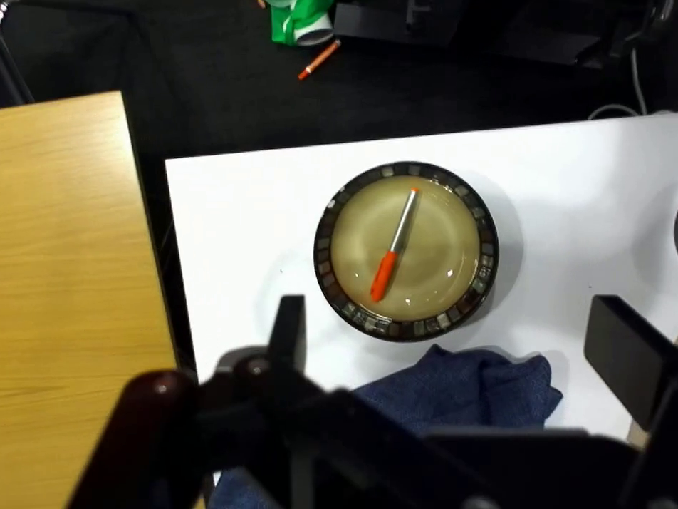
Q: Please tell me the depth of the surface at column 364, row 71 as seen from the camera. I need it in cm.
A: 123.2 cm.
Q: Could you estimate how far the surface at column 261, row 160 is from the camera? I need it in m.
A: 0.619 m.
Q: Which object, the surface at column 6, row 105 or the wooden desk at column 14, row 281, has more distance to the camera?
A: The surface at column 6, row 105.
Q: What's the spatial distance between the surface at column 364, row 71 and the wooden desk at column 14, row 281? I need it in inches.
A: 34.3 in.
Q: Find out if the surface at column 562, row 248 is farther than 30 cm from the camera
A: Yes.
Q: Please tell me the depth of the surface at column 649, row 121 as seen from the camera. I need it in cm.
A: 56.6 cm.
